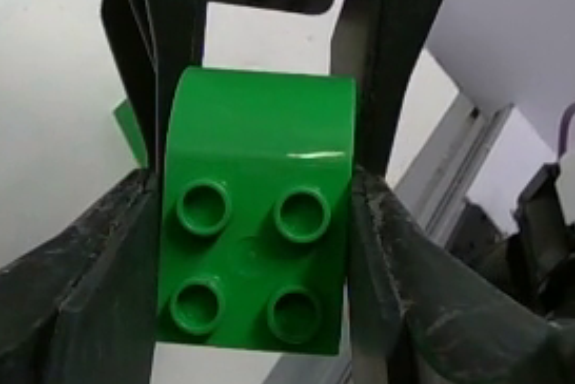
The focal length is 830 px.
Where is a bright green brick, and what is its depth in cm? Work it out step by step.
Location: (255, 218)
Endpoints: (245, 349), (266, 72)
Span in the image = √((266 − 245)² + (349 − 72)²) = 278 px
True span ≈ 4.7 cm
Distance = focal length × true span / span in the image = 830 × 4.7 / 278 = 14.0 cm
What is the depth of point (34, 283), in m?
0.091
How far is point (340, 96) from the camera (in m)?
0.143
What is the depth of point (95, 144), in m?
0.458
